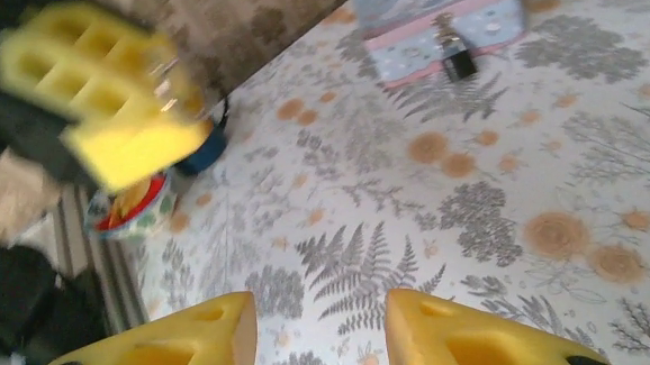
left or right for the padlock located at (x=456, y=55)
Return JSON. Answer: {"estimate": "right"}
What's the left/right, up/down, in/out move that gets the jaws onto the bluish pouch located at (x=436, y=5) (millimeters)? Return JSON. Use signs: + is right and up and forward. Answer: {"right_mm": 132, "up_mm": 9, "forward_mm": 419}
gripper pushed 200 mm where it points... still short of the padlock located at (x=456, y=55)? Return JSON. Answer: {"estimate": true}
